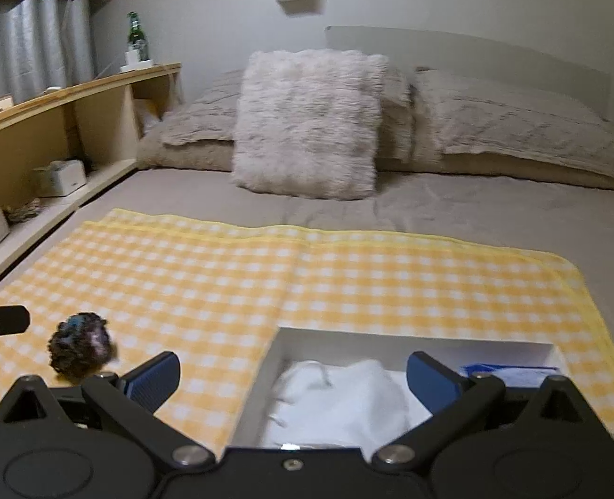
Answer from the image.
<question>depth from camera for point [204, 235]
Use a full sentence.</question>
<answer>The camera is separated from point [204, 235] by 25.4 inches.</answer>
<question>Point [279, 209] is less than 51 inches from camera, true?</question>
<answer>yep</answer>
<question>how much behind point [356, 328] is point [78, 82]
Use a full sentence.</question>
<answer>Along the optical axis, point [78, 82] is offset behind point [356, 328] by 22.1 inches.</answer>
